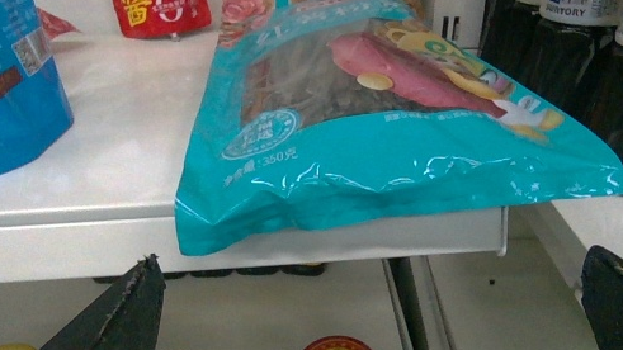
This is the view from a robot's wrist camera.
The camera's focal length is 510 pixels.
how far do I still have to push forward to be even with the teal snack bag at (344, 116)
Answer in metres.
Answer: 0.158 metres
